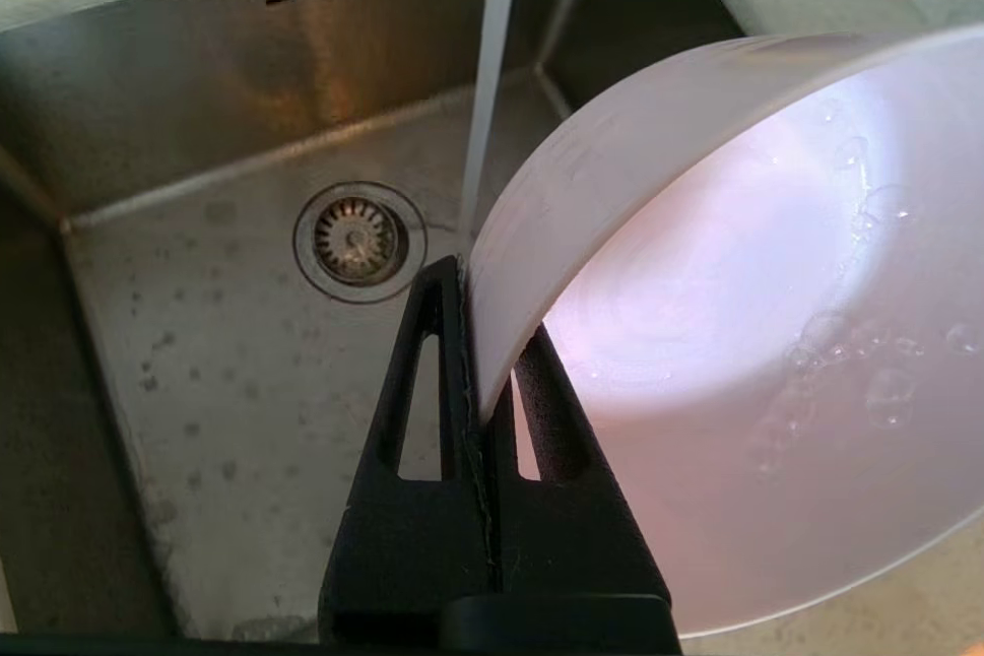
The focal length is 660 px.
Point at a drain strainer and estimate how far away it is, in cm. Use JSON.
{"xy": [362, 238], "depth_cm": 56.1}
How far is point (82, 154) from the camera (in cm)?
46.8
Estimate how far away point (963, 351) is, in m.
0.139
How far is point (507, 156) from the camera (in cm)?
60.6
